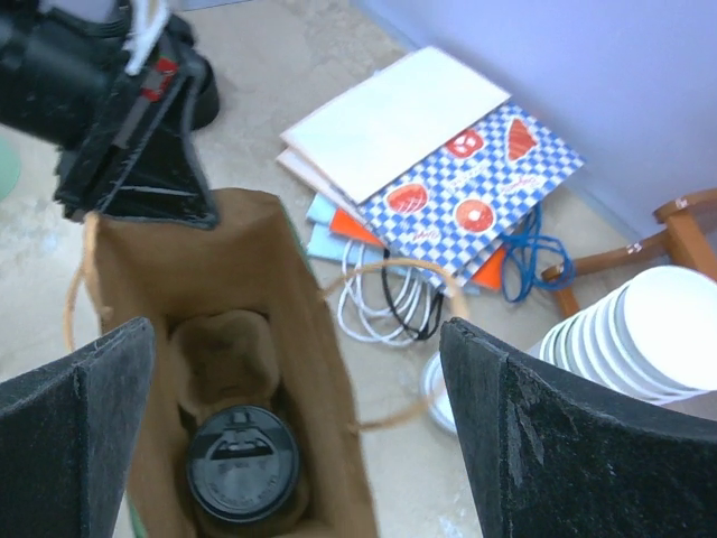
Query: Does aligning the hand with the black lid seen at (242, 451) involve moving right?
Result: nope
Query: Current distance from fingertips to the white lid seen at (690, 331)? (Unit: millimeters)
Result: Something like 320 mm.
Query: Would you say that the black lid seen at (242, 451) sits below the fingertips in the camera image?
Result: Yep.
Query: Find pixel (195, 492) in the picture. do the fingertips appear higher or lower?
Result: In the picture, the fingertips appear higher than pixel (195, 492).
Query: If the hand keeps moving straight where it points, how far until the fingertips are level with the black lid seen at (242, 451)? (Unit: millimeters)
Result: 49 mm ahead.
